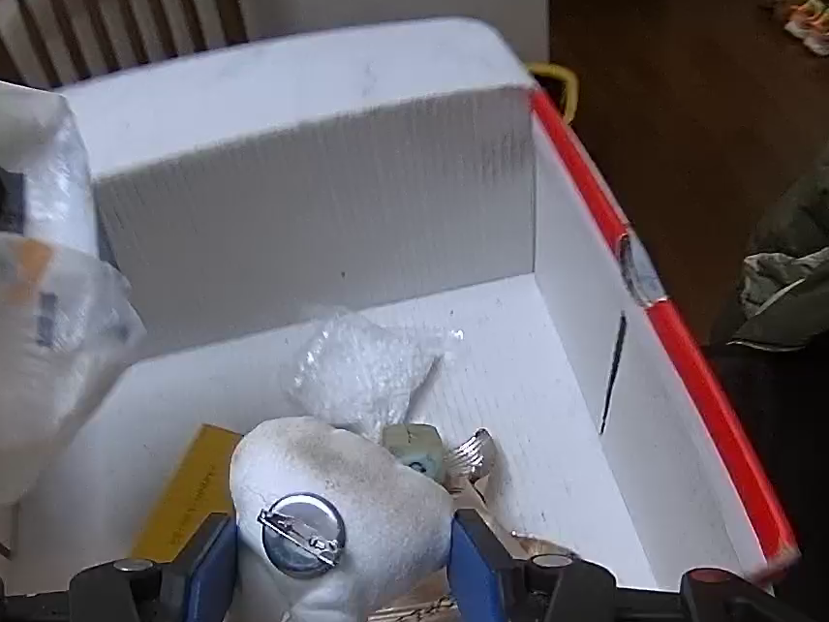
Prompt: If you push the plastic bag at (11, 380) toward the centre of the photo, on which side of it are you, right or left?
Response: left

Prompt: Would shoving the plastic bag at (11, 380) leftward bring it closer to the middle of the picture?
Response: no

